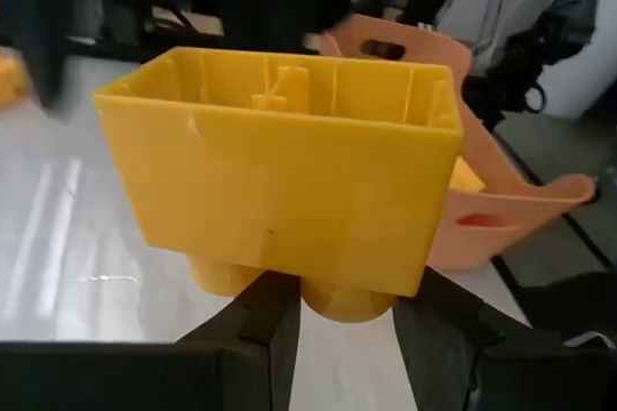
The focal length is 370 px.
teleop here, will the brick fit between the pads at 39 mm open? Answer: no
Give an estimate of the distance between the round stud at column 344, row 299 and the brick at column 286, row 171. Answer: 36 mm
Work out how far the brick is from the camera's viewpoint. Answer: 65 mm
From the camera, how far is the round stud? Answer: 85 mm
